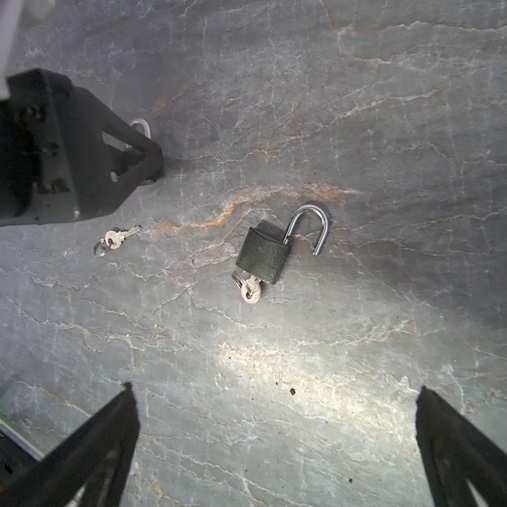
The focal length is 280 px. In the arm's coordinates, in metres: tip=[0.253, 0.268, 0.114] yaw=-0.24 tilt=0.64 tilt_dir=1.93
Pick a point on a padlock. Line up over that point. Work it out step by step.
Padlock: at (264, 252)
Going straight down, the gripper lands at: (332, 332)
Error right in the picture ≈ -0.043 m
Error up in the picture ≈ 0.050 m
Picture right, in the arm's axes = (cos(yaw), sin(yaw)) = (cos(-0.24), sin(-0.24)) = (0.971, -0.238)
Picture up, in the arm's axes = (-sin(yaw), cos(yaw)) = (0.238, 0.971)
Move = error right * picture right + error up * picture up = -0.043 * (0.971, -0.238) + 0.050 * (0.238, 0.971) = (-0.030, 0.059) m
New position = tip + move = (0.253, 0.268) + (-0.030, 0.059) = (0.223, 0.327) m
Length of the move = sqrt((-0.030)^2 + 0.059^2) = 0.066 m
Already lined up (within 0.02 m)? 0.066 >= 0.02, so no
